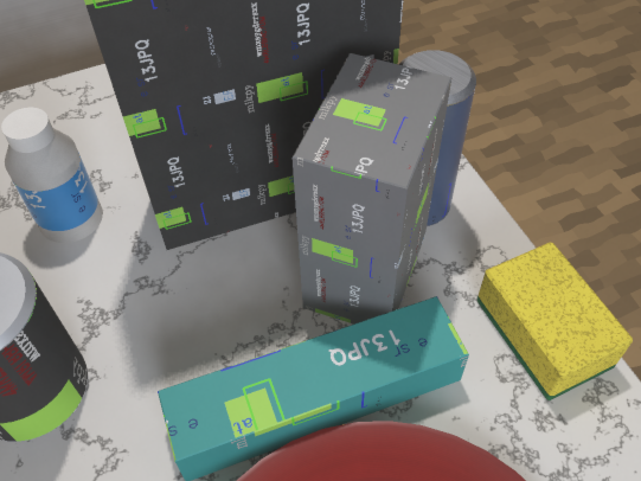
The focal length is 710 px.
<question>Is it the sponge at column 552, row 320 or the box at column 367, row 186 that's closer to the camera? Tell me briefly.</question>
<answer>Closer: the box</answer>
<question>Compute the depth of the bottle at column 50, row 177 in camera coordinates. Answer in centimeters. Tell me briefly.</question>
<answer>Depth: 48.9cm.</answer>
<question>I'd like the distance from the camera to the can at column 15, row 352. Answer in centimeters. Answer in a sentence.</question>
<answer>I'd say 38.3cm.</answer>
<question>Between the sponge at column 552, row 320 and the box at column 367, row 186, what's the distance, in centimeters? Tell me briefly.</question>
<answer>Roughly 16.7cm in a straight line.</answer>
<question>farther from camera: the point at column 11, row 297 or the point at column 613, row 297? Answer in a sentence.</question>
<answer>The point at column 613, row 297 is further away.</answer>
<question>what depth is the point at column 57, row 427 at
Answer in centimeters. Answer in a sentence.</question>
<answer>It's roughly 45.3cm from the lens.</answer>
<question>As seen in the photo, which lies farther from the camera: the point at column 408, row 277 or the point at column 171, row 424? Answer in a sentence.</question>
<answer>The point at column 408, row 277, it's more distant.</answer>
